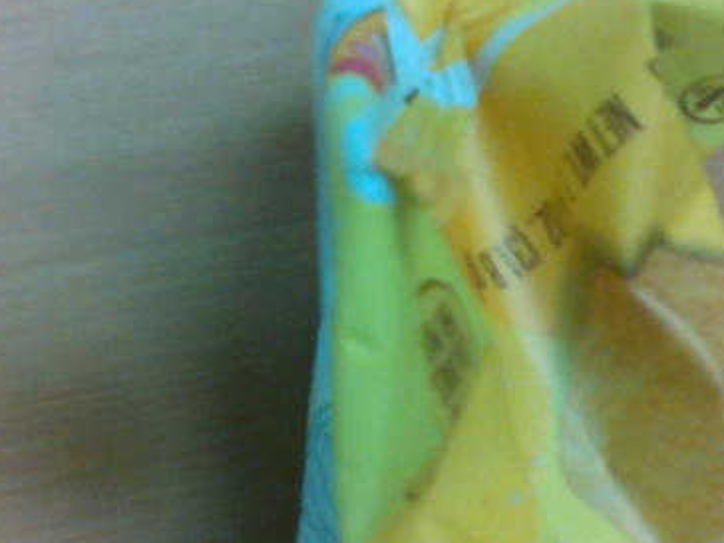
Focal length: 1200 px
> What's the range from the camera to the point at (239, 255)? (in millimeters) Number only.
168
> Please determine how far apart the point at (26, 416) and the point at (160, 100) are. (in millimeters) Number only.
47
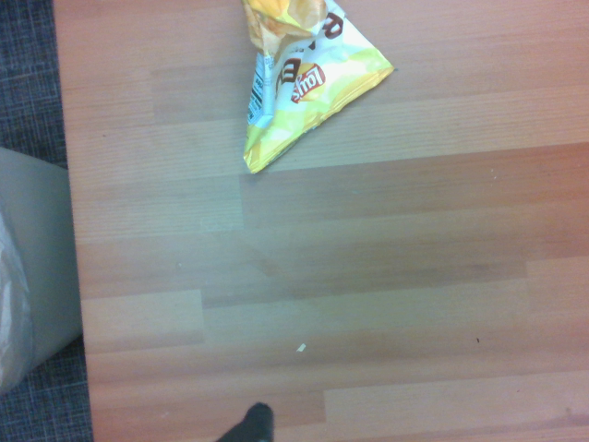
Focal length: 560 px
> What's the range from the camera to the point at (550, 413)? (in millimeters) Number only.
421
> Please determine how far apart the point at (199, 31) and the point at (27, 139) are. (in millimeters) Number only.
921
